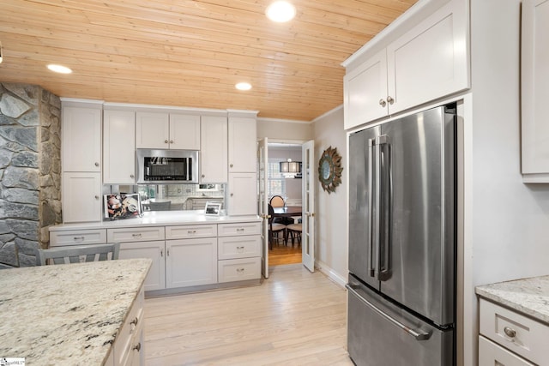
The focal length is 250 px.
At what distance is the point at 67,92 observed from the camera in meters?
2.75

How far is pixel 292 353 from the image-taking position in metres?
2.04

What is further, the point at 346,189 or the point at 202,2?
the point at 346,189

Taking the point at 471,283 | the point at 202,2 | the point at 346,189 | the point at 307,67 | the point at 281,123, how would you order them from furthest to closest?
the point at 281,123 → the point at 346,189 → the point at 307,67 → the point at 202,2 → the point at 471,283

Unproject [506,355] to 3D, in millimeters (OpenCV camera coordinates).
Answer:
(999, 742, 1065)

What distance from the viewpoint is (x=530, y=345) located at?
1003 mm

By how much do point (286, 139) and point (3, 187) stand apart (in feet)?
11.1

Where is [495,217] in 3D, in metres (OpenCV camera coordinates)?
(1.06, 0.16, 1.19)

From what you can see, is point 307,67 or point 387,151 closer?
point 387,151

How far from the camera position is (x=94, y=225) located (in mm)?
2883

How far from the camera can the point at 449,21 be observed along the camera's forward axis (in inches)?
47.2

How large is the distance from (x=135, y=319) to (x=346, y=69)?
2.26m

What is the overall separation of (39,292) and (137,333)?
49 centimetres

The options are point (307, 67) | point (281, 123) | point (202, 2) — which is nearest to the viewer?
point (202, 2)

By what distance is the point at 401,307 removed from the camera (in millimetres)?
1441

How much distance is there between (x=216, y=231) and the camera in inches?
127

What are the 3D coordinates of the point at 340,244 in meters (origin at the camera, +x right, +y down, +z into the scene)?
(0.91, 0.84, 3.38)

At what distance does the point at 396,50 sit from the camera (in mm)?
1524

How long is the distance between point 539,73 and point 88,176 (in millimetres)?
4017

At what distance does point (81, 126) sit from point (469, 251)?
152 inches

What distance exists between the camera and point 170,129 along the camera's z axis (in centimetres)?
331

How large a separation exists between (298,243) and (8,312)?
192 inches

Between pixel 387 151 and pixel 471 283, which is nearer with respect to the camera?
pixel 471 283
